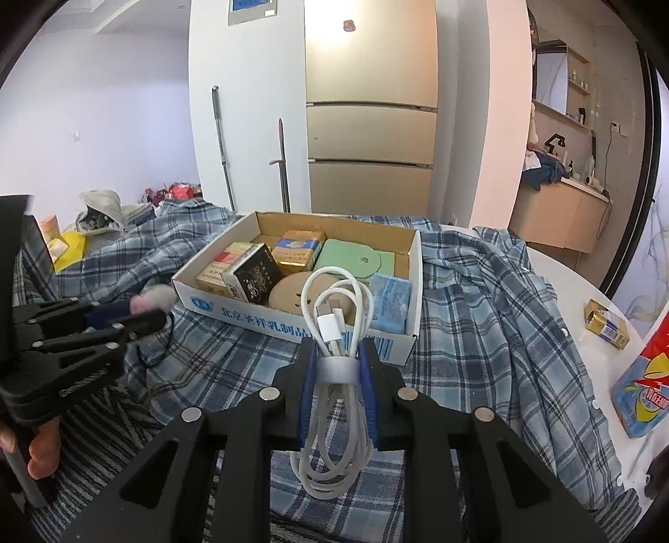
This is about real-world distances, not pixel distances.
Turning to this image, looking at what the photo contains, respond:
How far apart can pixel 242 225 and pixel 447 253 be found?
0.28 m

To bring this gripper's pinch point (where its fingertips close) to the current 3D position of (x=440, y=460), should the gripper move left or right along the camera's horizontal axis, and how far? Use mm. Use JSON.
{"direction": "right", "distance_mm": 25}

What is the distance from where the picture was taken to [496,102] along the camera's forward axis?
75.6 centimetres

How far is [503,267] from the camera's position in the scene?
244 millimetres

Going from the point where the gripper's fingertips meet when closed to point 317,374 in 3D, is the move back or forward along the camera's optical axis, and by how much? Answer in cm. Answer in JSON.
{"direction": "back", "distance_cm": 2.2}

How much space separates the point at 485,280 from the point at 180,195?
307.1cm

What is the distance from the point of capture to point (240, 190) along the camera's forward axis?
1.64 m

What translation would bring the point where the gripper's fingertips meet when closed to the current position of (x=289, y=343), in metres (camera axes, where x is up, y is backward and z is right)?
(-0.022, -0.096, -0.041)

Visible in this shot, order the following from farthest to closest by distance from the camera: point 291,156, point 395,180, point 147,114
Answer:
point 147,114 → point 291,156 → point 395,180

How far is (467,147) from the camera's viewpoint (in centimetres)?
108.1

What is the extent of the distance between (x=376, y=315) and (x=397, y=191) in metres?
0.93

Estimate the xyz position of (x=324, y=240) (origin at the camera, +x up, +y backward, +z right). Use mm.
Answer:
(53, -353, -12)

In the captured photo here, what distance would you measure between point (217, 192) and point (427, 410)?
193.3 centimetres

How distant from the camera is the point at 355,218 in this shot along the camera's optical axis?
1.470ft

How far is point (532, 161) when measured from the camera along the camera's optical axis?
87.1 cm

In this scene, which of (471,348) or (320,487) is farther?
(471,348)

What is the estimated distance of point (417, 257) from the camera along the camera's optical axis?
0.871ft

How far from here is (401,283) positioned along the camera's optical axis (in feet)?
0.84

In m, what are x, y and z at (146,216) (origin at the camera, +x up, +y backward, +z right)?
(0.145, -0.467, -0.432)

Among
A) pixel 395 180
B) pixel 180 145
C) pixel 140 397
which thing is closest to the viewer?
pixel 140 397

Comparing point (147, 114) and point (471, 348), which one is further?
point (147, 114)

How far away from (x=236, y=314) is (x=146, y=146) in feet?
10.47

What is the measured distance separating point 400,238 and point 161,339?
12.26 inches

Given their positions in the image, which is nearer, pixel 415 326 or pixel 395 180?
pixel 415 326

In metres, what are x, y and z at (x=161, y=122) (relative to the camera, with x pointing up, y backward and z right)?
(1.890, -2.142, -2.074)

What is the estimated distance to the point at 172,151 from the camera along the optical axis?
2.48m

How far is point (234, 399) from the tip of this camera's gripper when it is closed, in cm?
10.9
